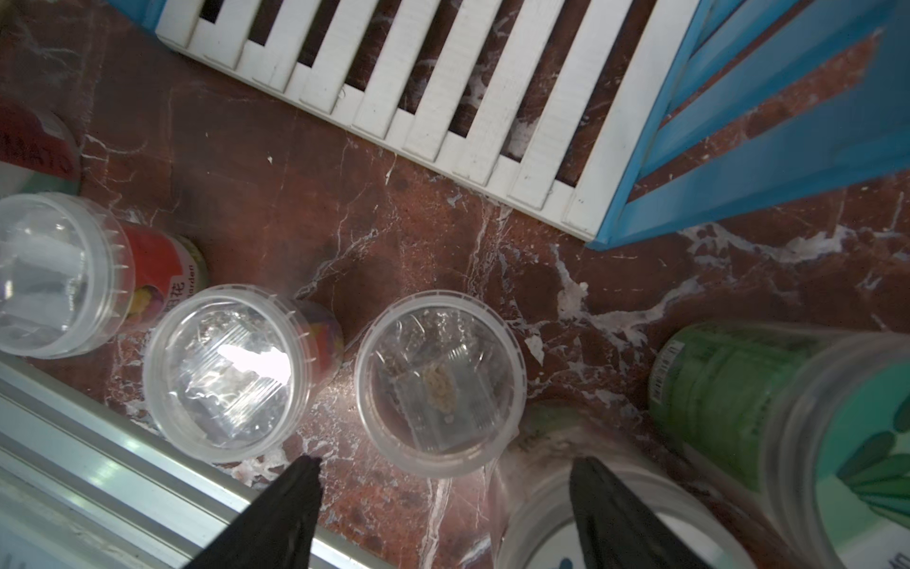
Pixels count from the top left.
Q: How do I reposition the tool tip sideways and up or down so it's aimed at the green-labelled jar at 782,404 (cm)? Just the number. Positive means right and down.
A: 11.5, -0.5
